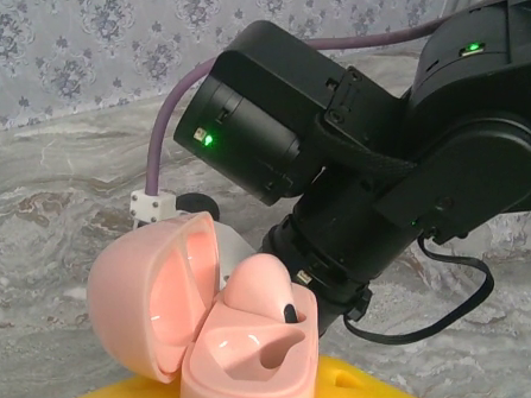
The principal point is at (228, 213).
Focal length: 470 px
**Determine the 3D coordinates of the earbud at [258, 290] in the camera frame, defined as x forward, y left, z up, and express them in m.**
(0.084, -0.005, -0.014)

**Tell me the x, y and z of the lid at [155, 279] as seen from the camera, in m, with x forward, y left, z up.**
(0.071, 0.012, -0.010)

